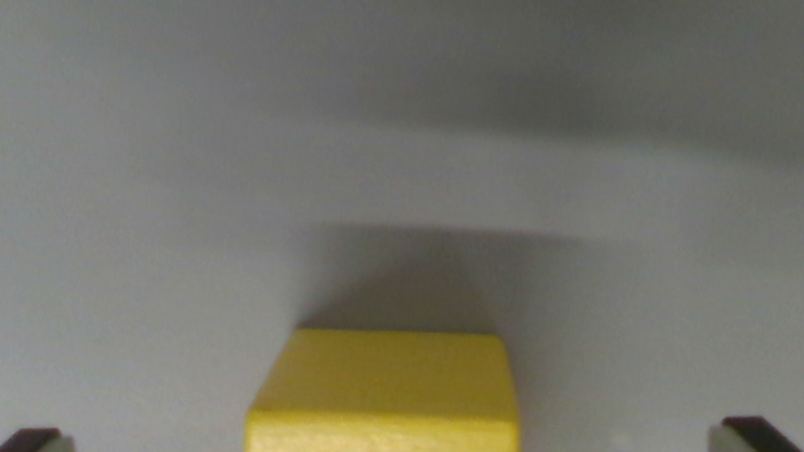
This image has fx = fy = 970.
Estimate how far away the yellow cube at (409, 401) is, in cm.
15.7
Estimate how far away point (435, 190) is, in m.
0.191
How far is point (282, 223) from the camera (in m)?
0.193
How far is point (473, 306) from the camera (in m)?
0.193
